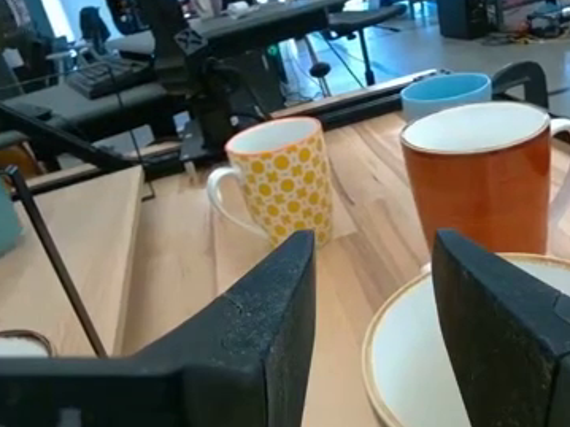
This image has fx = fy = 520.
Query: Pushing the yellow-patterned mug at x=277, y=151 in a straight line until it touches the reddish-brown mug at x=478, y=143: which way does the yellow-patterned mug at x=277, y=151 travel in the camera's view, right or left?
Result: Right
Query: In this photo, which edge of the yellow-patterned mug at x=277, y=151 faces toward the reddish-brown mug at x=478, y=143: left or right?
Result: Right
